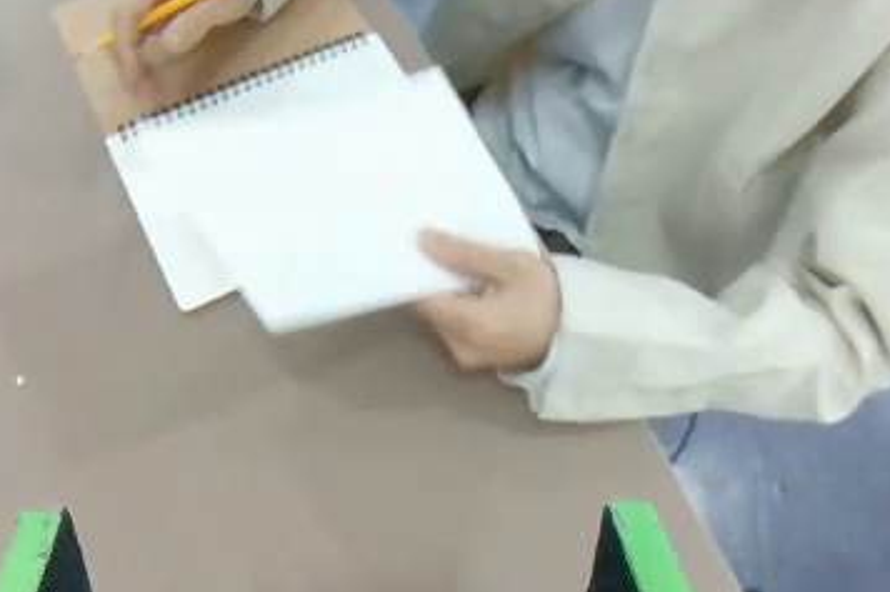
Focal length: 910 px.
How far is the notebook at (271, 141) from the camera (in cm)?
59.4
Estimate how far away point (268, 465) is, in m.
0.517
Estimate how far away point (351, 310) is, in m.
0.488
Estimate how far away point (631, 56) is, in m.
0.606
